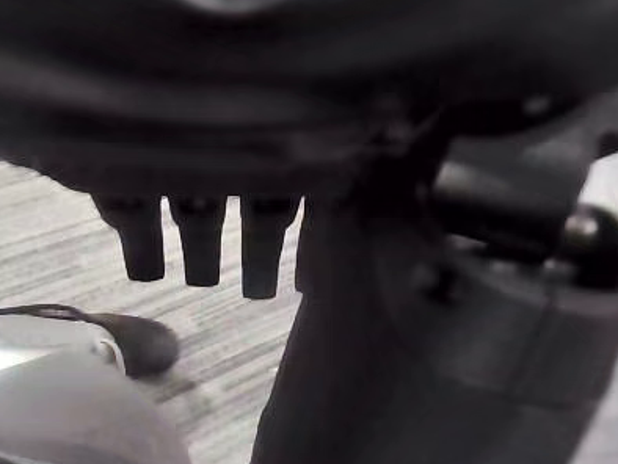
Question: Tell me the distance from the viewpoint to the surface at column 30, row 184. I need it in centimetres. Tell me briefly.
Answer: I'd estimate 59.1 cm.

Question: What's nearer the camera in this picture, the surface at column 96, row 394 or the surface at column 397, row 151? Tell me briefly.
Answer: The surface at column 397, row 151 is in front.

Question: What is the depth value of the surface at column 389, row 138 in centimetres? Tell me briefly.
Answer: The depth is 5.7 cm.

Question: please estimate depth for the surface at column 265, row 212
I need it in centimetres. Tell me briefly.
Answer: Close to 11.3 cm.

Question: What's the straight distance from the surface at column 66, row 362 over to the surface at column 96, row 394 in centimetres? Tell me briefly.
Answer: It comes to 4.2 cm.

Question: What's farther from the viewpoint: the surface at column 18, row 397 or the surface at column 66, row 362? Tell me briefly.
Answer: The surface at column 66, row 362 is more distant.

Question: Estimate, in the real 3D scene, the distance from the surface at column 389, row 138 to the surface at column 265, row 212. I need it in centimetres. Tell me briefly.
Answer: 6.0 cm

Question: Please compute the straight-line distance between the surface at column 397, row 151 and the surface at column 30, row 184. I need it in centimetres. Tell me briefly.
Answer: Just about 65.7 cm.

